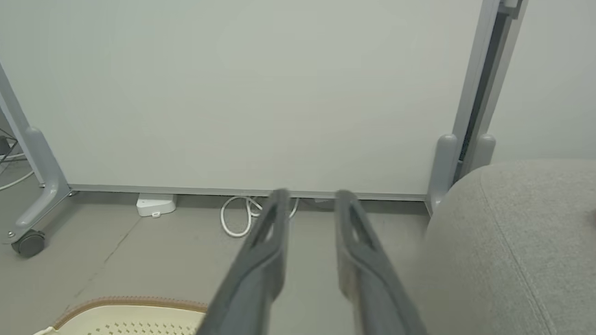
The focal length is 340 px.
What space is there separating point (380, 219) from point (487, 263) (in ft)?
1.744

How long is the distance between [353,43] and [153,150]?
0.513 m

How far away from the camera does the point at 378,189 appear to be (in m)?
0.796

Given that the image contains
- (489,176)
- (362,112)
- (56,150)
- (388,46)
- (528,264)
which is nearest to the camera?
(528,264)

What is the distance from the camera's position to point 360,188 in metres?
0.797

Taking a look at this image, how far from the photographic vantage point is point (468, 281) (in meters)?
0.329

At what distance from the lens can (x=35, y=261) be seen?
777 millimetres

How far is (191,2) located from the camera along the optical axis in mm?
621

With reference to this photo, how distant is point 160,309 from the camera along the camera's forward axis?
0.486 m

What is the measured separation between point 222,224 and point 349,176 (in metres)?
0.340

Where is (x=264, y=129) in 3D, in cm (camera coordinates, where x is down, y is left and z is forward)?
(-8.3, 7.3, 74.4)

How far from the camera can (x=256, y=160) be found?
78.8 cm

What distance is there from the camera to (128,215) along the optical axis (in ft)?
2.953

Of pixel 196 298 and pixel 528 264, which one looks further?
pixel 196 298

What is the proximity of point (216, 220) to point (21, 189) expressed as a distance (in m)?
0.649

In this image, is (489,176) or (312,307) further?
(312,307)

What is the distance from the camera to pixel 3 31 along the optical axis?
0.692m

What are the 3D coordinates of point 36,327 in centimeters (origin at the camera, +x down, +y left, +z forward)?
(30.4, 49.7, 62.8)

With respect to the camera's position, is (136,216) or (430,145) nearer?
(430,145)

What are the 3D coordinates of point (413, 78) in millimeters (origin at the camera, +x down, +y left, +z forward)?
(-172, -223, 647)

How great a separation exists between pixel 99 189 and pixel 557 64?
42.35 inches

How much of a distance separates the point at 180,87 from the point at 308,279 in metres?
0.480

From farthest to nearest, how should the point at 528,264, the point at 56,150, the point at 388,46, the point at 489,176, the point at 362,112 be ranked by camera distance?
the point at 56,150, the point at 362,112, the point at 388,46, the point at 489,176, the point at 528,264
